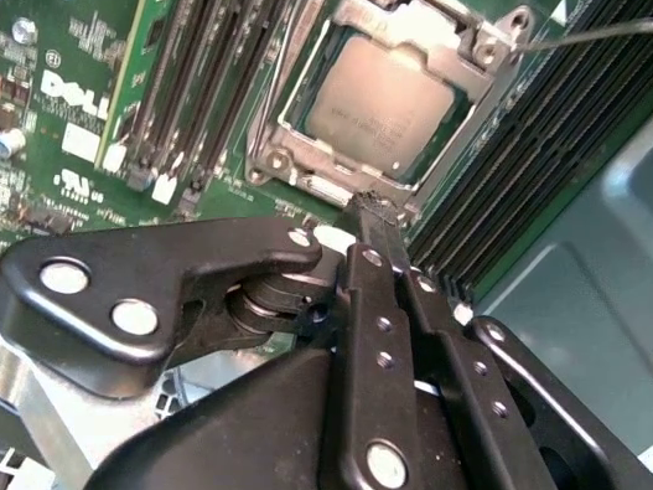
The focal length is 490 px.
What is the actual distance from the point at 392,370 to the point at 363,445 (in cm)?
2.0

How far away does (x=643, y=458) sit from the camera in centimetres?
13.2

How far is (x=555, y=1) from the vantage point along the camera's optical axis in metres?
0.16

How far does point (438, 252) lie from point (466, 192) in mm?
29

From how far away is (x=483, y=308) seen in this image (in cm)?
22.7

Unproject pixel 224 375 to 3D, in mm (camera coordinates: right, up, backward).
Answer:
(-59, -75, -282)

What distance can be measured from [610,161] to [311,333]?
15.0 centimetres

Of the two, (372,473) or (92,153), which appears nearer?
(372,473)

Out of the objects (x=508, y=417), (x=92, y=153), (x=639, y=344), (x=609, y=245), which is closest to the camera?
(x=508, y=417)

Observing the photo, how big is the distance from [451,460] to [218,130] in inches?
5.79

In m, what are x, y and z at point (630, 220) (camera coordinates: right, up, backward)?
(0.108, 0.009, -0.173)

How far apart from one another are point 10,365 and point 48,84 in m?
0.15

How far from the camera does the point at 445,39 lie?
0.16m

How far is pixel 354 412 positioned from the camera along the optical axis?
0.222 feet

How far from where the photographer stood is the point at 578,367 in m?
0.17

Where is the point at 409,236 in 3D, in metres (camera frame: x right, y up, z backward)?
(0.036, 0.004, -0.211)

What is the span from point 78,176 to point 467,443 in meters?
0.19

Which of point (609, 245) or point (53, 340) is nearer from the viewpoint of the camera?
point (53, 340)

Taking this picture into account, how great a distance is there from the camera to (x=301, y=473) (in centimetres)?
6.2

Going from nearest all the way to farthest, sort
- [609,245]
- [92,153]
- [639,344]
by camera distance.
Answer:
[639,344] < [609,245] < [92,153]

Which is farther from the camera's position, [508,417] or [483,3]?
[483,3]

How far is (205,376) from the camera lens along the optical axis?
0.28m

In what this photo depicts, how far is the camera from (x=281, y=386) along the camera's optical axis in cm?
7.5
